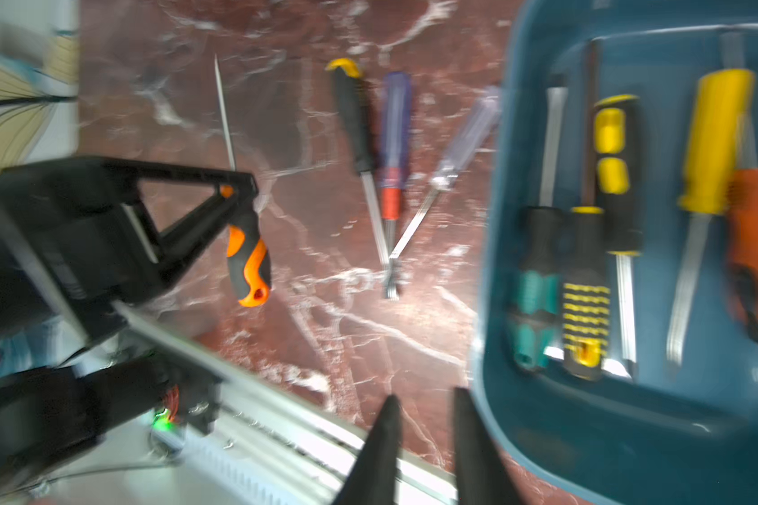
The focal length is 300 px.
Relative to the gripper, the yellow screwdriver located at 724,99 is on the right.
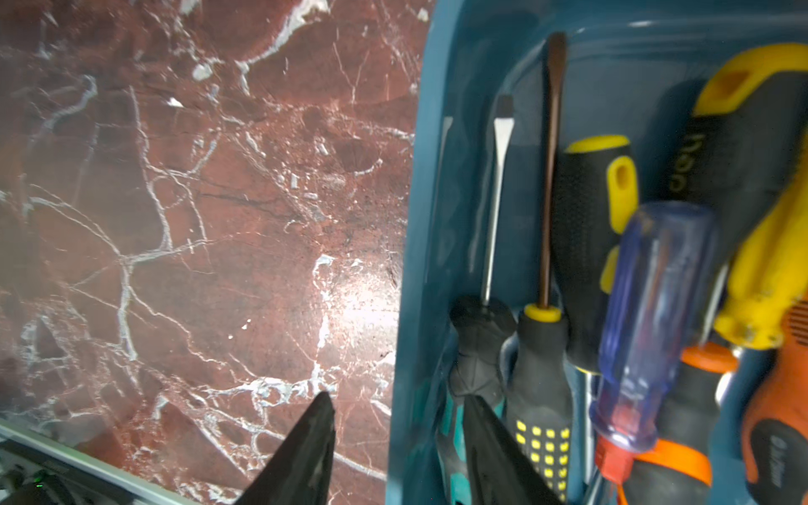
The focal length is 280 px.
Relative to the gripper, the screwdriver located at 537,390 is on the right.
